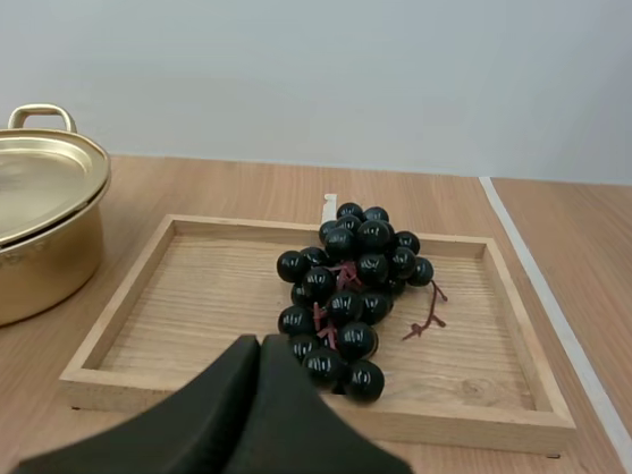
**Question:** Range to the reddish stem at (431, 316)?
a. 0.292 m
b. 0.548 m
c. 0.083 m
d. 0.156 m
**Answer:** a

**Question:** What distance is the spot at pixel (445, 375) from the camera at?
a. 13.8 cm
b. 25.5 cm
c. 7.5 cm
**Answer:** b

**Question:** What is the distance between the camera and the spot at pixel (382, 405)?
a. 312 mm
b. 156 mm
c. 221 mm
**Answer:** c

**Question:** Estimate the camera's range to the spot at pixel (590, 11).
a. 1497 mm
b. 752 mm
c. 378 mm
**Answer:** c

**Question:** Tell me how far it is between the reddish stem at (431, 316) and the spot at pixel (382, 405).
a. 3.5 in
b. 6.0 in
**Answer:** a

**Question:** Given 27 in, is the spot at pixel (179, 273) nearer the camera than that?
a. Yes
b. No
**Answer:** a

